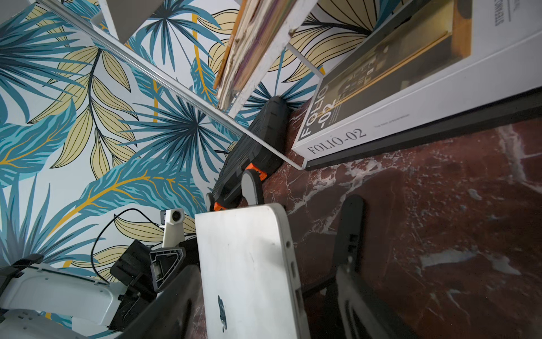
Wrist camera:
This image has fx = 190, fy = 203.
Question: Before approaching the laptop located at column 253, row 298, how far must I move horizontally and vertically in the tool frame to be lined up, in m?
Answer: 0.010 m left; 0.050 m down.

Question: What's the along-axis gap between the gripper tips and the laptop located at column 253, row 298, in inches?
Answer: Roughly 0.8 in.

